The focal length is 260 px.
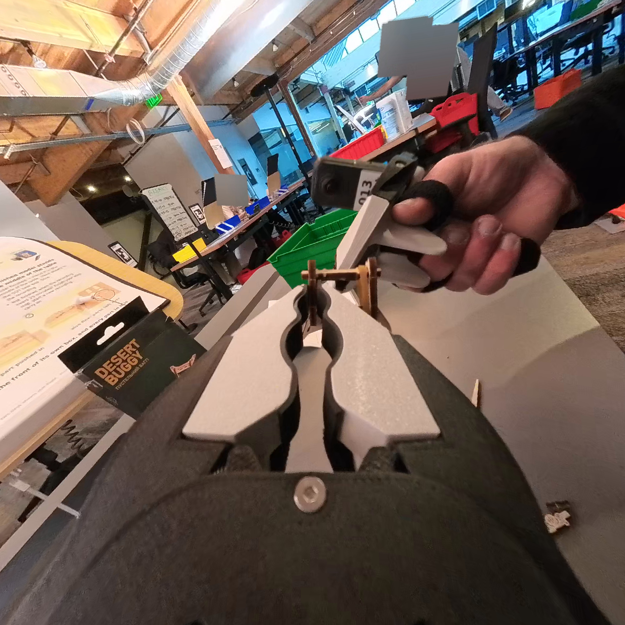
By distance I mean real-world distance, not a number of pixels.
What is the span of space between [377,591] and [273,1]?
4.897 m

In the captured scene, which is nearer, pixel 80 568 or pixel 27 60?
pixel 80 568

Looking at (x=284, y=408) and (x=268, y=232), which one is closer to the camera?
(x=284, y=408)

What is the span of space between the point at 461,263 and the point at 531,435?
13.5 cm

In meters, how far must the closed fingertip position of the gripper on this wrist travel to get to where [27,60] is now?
5.256

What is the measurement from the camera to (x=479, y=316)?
303mm

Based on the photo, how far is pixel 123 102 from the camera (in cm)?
340.8

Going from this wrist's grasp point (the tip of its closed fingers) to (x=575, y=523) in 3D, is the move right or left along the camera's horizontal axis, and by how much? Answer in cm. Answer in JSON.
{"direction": "right", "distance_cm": 14.9}

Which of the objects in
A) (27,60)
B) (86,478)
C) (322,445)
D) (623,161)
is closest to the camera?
(623,161)

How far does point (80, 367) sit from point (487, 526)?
31.7cm

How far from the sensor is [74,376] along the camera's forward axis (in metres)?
0.240

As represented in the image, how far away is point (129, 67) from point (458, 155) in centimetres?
559.9

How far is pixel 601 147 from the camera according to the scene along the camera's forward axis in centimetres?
17.8

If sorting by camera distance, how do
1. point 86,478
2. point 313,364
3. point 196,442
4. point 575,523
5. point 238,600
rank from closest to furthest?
point 238,600, point 196,442, point 575,523, point 313,364, point 86,478

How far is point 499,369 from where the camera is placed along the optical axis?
24.2 centimetres

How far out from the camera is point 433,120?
4.755 ft

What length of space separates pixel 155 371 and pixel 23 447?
0.352 ft

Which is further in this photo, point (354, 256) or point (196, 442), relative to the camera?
point (354, 256)

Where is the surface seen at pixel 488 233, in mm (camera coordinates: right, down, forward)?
(120, -54, 178)

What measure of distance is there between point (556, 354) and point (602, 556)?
14.2cm

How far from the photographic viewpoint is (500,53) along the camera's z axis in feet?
14.213

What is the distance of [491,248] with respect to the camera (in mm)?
182

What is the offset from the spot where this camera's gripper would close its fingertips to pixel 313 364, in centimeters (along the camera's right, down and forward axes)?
(0.2, 9.0, 22.8)

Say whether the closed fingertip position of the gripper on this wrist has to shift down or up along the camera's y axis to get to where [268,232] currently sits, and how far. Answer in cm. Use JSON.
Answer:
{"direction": "up", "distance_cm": 108.3}

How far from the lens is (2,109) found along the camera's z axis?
96.48 inches

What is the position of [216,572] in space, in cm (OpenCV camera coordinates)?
(-1.5, 4.0, 4.0)

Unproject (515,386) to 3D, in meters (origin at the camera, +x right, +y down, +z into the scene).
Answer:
(0.173, 0.063, 0.223)
